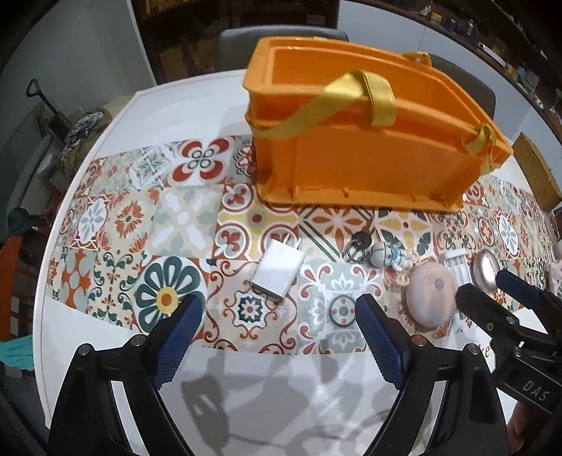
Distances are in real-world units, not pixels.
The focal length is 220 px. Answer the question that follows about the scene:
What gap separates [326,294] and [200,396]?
169mm

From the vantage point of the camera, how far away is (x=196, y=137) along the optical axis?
1.020 ft

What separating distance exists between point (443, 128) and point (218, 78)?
20.18 inches

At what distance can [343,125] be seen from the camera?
141mm

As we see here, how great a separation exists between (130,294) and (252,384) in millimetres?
170

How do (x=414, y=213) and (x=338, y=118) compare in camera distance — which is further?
(x=414, y=213)

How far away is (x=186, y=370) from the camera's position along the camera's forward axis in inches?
6.91

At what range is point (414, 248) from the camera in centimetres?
22.6

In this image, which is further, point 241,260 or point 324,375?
point 241,260

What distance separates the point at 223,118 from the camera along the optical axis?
331 mm

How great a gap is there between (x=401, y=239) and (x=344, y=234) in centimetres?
7.4

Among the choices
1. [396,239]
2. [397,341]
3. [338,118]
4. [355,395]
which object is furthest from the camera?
[396,239]

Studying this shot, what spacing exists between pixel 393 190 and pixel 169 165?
31.5cm

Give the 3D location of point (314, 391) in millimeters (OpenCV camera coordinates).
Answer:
(34, 147, 168)

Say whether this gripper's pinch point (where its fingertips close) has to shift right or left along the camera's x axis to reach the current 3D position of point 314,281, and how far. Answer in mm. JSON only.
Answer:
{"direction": "right", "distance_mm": 36}

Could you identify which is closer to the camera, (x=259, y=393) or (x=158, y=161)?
(x=259, y=393)

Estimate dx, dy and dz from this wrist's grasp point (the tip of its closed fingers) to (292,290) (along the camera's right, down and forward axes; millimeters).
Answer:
(14, 17, 80)

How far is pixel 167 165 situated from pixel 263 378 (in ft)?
1.022

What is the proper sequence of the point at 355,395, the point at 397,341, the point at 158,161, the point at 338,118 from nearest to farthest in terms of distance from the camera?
the point at 397,341 → the point at 338,118 → the point at 355,395 → the point at 158,161

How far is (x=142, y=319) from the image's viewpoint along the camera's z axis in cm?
19.6

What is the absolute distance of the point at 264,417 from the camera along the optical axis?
6.18 inches

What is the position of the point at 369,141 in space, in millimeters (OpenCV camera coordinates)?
(77, -82, 157)

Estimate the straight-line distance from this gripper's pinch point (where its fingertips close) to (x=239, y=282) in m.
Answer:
0.093

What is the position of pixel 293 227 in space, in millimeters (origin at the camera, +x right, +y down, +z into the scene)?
(16, -13, 239)

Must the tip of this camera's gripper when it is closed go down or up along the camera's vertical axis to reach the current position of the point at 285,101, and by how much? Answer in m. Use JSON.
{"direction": "up", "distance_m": 0.126}

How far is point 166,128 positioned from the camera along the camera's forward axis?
1.082 feet

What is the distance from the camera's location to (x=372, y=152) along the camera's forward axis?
17.1cm
